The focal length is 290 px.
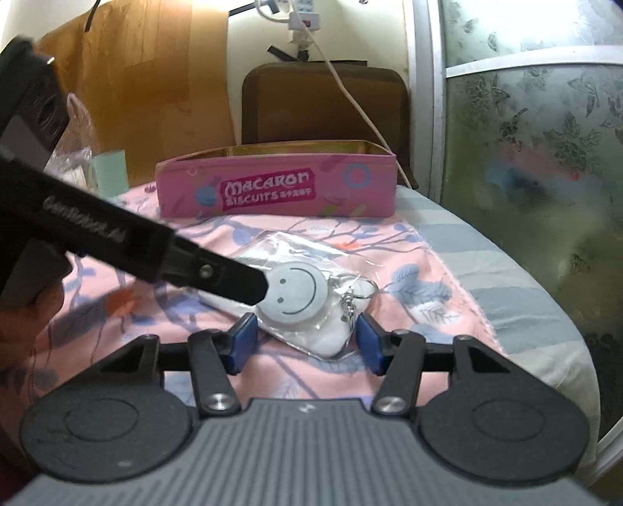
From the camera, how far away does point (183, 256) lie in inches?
3.83

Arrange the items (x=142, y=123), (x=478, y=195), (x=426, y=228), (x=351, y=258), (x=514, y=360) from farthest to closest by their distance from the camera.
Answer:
(x=142, y=123)
(x=478, y=195)
(x=426, y=228)
(x=351, y=258)
(x=514, y=360)

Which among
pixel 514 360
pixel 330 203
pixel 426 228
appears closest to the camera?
pixel 514 360

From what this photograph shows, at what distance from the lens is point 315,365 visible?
0.453 feet

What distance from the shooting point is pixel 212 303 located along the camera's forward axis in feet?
0.588

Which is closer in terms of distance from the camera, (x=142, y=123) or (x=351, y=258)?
(x=351, y=258)

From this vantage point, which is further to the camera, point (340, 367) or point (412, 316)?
point (412, 316)

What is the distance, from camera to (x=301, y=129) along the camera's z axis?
0.590 meters

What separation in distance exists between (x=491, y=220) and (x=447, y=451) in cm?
51.0

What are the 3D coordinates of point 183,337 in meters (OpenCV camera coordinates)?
(-0.072, 0.050, 0.156)

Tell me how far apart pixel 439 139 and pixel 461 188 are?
12.1 centimetres

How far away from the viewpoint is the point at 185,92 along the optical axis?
538 mm

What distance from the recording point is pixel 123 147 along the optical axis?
584mm

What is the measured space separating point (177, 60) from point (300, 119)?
322mm

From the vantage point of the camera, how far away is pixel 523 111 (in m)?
0.295

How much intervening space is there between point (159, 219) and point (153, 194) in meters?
0.207

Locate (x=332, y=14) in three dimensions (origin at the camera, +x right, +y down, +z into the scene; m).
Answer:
(0.059, -0.542, 0.493)

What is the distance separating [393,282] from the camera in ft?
0.622

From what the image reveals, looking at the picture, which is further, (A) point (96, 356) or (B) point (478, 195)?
(B) point (478, 195)

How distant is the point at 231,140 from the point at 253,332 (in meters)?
0.571

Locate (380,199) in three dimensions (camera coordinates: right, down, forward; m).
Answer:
(0.082, -0.060, 0.315)

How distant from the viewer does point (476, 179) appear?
46.6cm

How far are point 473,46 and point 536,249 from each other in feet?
1.218
